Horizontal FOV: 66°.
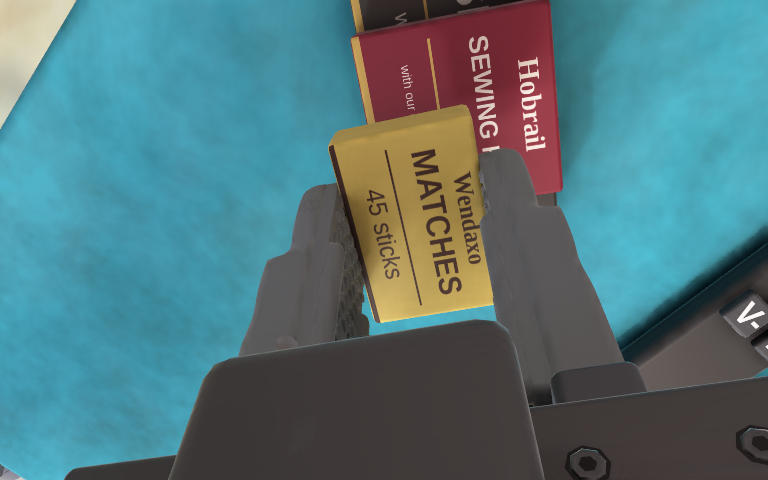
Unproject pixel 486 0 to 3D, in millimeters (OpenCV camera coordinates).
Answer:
(32, -75, 183)

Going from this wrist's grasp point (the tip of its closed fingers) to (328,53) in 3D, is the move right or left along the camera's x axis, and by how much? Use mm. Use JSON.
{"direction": "left", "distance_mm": 29}

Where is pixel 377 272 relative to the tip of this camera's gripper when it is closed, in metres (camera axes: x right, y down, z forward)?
(-0.011, 0.016, 0.000)

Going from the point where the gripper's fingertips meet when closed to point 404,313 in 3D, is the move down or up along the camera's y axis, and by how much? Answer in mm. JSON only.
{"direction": "down", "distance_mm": 28}

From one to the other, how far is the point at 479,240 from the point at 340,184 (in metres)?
0.039

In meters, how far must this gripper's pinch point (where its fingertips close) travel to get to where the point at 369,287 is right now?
0.024

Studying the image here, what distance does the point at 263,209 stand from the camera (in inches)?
9.46

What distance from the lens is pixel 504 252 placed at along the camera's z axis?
0.371ft

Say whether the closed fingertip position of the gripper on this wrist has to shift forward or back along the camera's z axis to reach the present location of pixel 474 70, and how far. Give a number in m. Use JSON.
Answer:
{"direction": "forward", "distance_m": 0.021}

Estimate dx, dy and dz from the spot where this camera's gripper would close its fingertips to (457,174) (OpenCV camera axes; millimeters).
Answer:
(9, -8, -13)

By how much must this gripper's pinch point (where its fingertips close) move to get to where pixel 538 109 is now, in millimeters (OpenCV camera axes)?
(39, -33, 24)

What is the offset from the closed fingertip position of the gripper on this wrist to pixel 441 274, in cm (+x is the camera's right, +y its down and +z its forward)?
(0.6, 1.7, -0.1)

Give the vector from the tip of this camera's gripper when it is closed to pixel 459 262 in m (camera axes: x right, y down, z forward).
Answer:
(0.011, 0.014, -0.003)

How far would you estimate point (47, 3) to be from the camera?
694mm

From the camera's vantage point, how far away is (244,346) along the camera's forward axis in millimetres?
109

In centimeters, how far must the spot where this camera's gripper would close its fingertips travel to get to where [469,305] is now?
2.9

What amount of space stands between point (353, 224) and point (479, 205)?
0.107ft

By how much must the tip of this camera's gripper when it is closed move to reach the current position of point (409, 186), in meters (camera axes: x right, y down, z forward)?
(-0.003, -0.006, -0.011)

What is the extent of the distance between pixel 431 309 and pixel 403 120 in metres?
0.052

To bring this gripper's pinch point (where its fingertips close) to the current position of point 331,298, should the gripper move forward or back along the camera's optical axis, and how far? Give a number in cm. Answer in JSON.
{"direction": "back", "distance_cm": 4.2}
